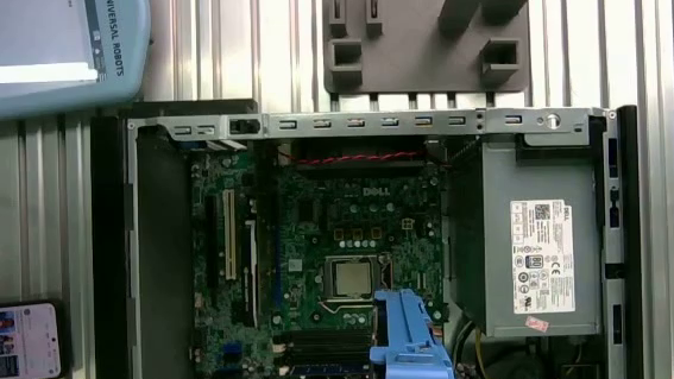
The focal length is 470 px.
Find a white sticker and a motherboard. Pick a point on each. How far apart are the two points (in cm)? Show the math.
White sticker: at (540, 223), depth ≈ 32.3 cm
Motherboard: at (297, 242), depth ≈ 45.9 cm
Offset across the image ≈ 19.1 cm
Depth offset = 45.9 - 32.3 = 13.6 cm
Distance = √(offset across the image² + depth offset²) = √(19.1² + 13.6²) = 23.4 cm
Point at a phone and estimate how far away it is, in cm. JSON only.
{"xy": [30, 328], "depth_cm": 45.7}
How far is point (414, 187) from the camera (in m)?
0.462
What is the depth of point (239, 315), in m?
0.456
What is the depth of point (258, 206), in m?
0.392
